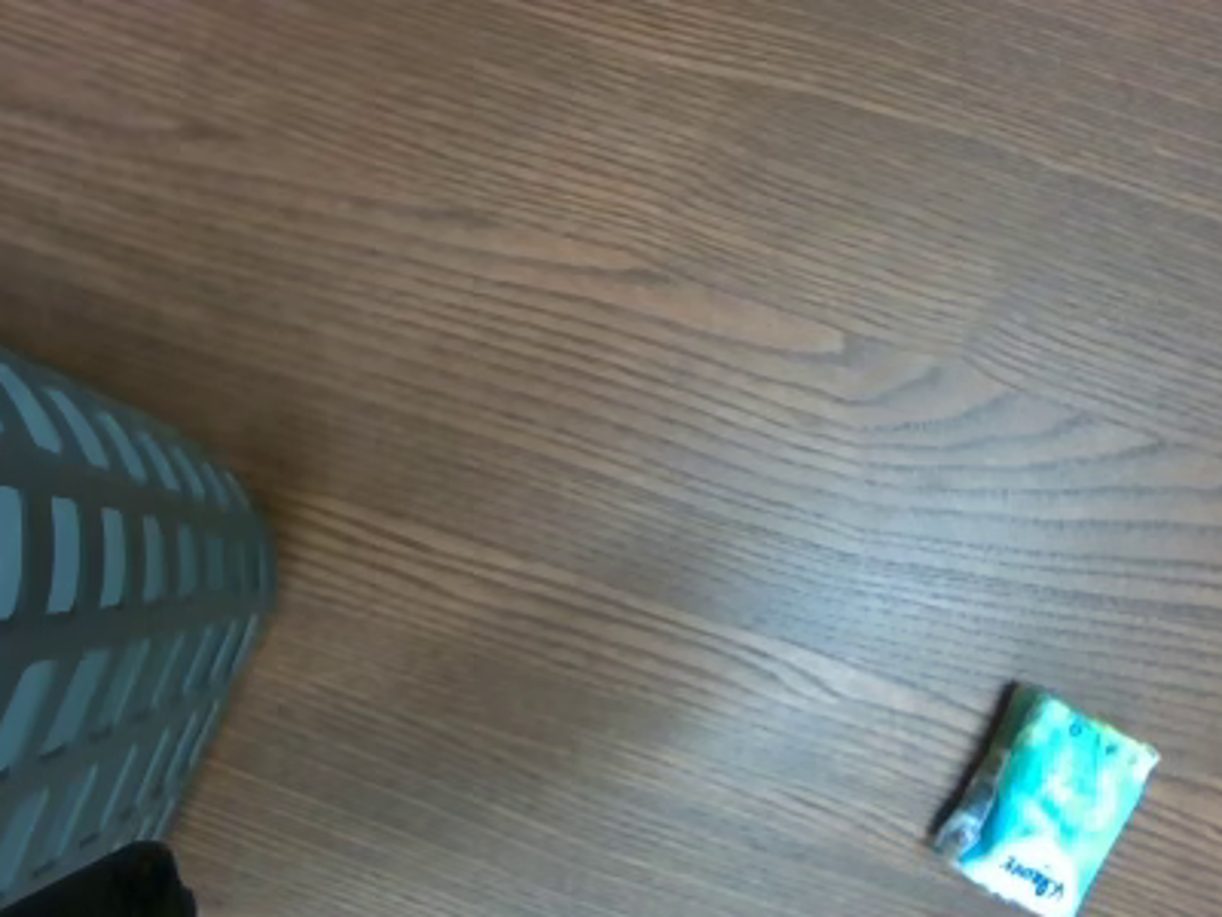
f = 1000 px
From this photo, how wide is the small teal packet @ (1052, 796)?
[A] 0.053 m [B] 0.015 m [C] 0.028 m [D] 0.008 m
[A] 0.053 m

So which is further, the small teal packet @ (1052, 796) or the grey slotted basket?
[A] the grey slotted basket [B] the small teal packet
[B] the small teal packet

